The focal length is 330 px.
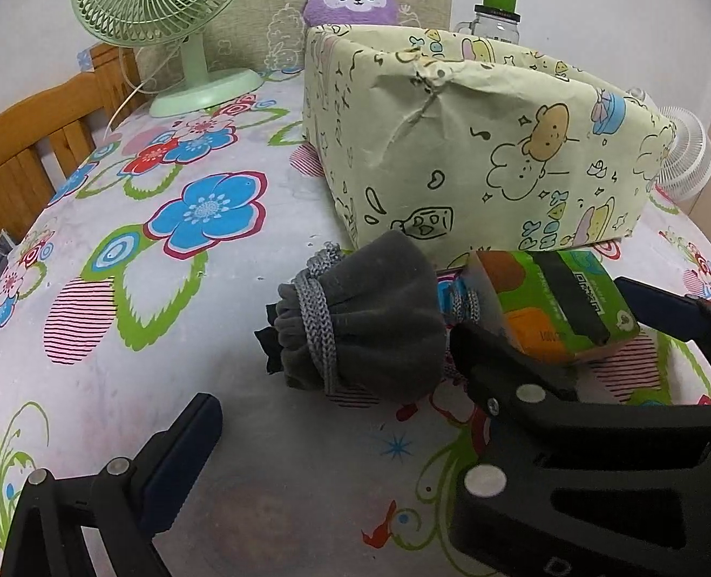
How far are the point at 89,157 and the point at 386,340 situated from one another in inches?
17.02

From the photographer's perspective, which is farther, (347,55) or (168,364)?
(168,364)

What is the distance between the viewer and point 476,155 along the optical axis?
98 mm

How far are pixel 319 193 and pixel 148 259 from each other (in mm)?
111

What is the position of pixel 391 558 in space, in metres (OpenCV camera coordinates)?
(0.012, 0.085, 0.078)

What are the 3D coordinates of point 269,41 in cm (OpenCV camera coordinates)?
(-14.6, -42.5, 43.8)

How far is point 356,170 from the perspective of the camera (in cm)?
11.7

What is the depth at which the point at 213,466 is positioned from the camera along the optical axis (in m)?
0.10

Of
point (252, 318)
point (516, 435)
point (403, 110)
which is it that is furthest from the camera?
point (252, 318)

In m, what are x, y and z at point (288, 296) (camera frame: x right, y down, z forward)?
(-0.021, 0.002, 0.102)

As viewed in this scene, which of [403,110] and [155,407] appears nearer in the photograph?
[403,110]

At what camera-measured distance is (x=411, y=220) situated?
115 millimetres

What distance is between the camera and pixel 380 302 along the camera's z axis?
101 mm

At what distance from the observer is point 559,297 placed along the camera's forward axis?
11.7 cm

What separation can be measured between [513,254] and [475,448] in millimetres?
82

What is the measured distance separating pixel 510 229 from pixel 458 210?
0.04 meters

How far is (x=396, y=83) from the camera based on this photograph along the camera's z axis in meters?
0.08

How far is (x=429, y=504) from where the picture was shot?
0.09 meters

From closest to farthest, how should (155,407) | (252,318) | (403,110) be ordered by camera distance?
(403,110) < (155,407) < (252,318)

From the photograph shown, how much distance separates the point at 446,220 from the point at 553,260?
59 mm

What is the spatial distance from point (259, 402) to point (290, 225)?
0.333 ft

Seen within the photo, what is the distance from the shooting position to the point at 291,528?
0.278 ft

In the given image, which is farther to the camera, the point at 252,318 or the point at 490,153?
the point at 252,318
